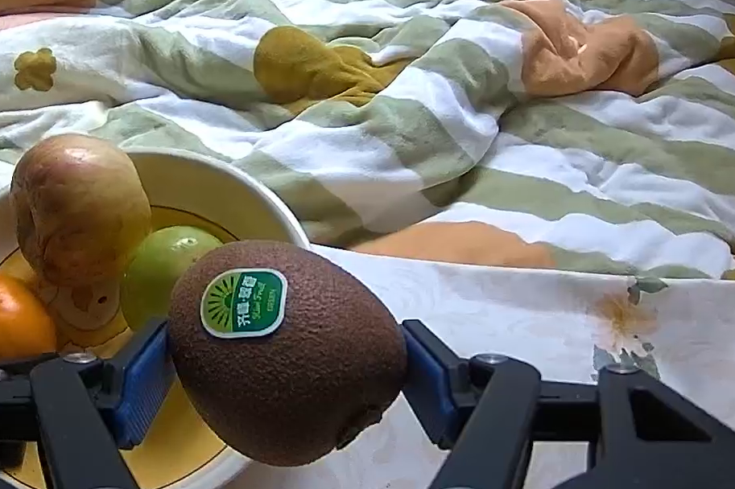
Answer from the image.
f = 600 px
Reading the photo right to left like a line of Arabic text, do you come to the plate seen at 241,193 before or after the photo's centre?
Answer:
after
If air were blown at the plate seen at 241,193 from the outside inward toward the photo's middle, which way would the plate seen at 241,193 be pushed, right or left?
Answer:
right
